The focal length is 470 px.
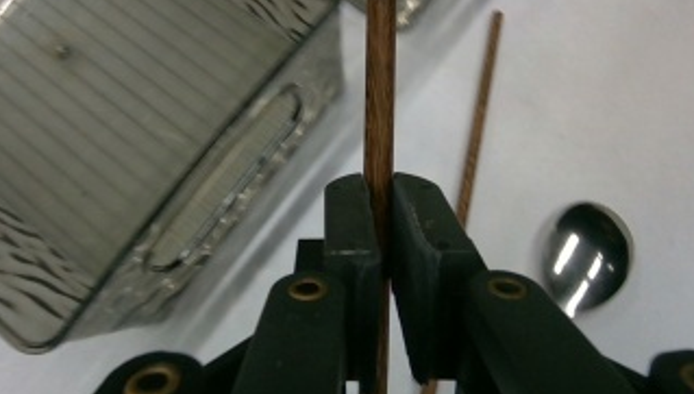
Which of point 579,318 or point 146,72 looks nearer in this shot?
point 579,318

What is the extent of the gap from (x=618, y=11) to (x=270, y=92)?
189mm

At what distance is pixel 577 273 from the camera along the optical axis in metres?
0.211

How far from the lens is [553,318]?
6.3 centimetres

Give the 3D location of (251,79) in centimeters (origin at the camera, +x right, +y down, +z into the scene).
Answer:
(-4.8, -5.9, 23.3)

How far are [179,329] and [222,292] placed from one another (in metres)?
0.025

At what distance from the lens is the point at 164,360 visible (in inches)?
2.35

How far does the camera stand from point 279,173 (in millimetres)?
226

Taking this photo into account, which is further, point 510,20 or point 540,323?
point 510,20

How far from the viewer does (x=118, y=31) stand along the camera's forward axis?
240 millimetres

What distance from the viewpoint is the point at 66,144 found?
230mm

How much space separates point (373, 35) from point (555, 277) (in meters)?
0.168

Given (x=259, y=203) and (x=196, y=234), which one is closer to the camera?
(x=196, y=234)

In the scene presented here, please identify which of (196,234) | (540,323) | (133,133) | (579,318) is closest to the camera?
(540,323)

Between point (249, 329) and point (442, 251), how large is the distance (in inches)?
6.39

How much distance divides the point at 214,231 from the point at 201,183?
0.046 meters

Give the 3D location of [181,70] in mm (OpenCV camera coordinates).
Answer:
(-84, -64, 235)

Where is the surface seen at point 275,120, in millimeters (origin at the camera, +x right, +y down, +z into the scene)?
(-27, -29, 178)

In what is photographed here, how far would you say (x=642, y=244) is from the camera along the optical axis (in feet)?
0.700

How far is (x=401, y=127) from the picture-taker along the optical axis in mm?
228

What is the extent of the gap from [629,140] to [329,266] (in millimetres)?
205

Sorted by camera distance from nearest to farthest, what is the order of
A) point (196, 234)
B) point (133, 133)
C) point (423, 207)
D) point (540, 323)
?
point (540, 323)
point (423, 207)
point (196, 234)
point (133, 133)

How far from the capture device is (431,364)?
0.247 ft
